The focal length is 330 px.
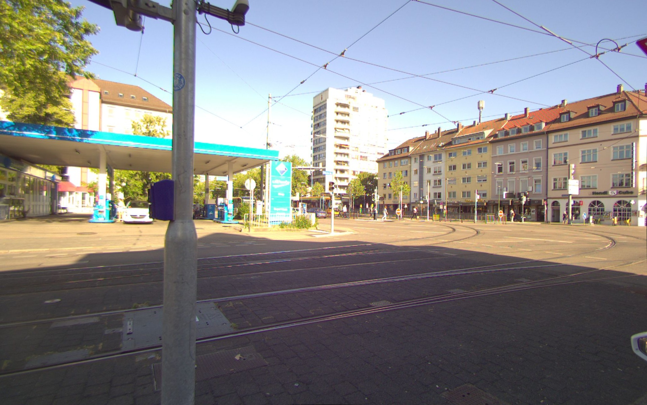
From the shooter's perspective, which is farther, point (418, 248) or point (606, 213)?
point (606, 213)

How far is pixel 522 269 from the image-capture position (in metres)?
7.56

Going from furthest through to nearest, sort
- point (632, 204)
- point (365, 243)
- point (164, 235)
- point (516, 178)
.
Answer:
point (516, 178) > point (632, 204) > point (164, 235) > point (365, 243)

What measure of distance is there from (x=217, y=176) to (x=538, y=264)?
39.1 m

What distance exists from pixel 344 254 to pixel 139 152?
790 inches

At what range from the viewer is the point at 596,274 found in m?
7.08

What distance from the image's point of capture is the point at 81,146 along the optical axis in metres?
21.1

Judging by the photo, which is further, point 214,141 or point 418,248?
point 214,141

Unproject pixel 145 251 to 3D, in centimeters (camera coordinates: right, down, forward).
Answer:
(-522, 130, 957)

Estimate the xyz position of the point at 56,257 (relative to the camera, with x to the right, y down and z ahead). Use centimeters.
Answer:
(-685, 128, 844)

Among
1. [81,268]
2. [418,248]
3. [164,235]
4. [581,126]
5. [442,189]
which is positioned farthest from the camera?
[442,189]

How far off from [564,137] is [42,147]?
64643mm

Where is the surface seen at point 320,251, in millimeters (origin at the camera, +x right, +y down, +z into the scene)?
(-143, 1321, 9752)

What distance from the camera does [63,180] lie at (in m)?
44.9

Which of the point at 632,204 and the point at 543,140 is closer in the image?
the point at 632,204

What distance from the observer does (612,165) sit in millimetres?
47271

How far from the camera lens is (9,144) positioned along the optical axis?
68.5ft

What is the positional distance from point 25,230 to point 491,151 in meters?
66.9

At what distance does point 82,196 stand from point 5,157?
30338 mm

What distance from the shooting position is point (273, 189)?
19.7m

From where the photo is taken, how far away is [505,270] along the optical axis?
23.7 feet

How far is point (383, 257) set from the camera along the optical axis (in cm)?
874

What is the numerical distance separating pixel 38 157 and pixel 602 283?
3526cm
